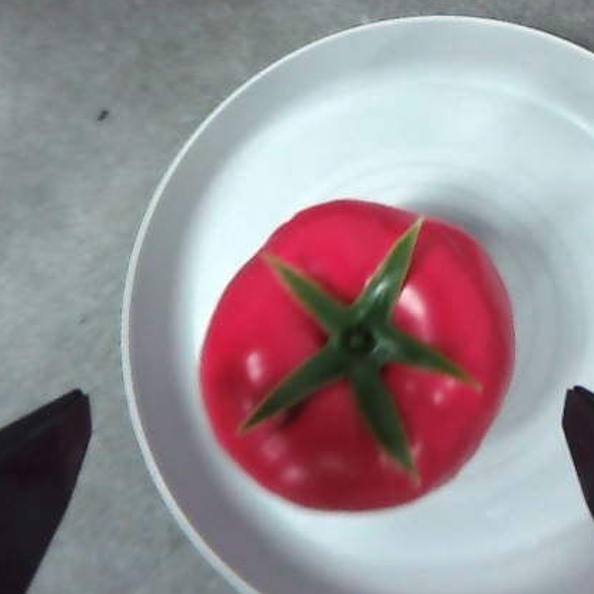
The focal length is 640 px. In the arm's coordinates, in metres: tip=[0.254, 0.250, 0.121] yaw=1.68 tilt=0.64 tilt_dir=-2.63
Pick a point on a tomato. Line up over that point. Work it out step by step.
Tomato: pixel (358, 354)
Where the gripper would land: (355, 407)
Gap right in the image ≈ 0.000 m
Gap up in the image ≈ 0.012 m
Image right, in the arm's axes = (cos(yaw), sin(yaw)) = (cos(1.68), sin(1.68)) = (-0.109, 0.994)
Image up, in the arm's axes = (-sin(yaw), cos(yaw)) = (-0.994, -0.109)
Move = gap right * image right + gap up * image up = 0.000 * (-0.109, 0.994) + 0.012 * (-0.994, -0.109) = (-0.012, -0.001) m
New position = tip + move = (0.254, 0.250) + (-0.012, -0.001) = (0.242, 0.249) m
Distance to move = sqrt((-0.012)^2 + (-0.001)^2) = 0.012 m
Lined up already (within 0.02 m)? 0.012 < 0.02, so yes
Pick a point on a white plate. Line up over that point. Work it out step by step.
White plate: pixel (574, 171)
Where the gripper would land: (355, 407)
Gap right in the image ≈ 0.055 m
Gap up in the image ≈ 0.071 m
Image right, in the arm's axes = (cos(yaw), sin(yaw)) = (cos(1.68), sin(1.68)) = (-0.109, 0.994)
Image up, in the arm's axes = (-sin(yaw), cos(yaw)) = (-0.994, -0.109)
Move = gap right * image right + gap up * image up = 0.055 * (-0.109, 0.994) + 0.071 * (-0.994, -0.109) = (-0.077, 0.047) m
New position = tip + move = (0.254, 0.250) + (-0.077, 0.047) = (0.177, 0.297) m
Distance to move = sqrt((-0.077)^2 + 0.047^2) = 0.090 m
Lined up already (within 0.02 m)? 0.090 >= 0.02, so no
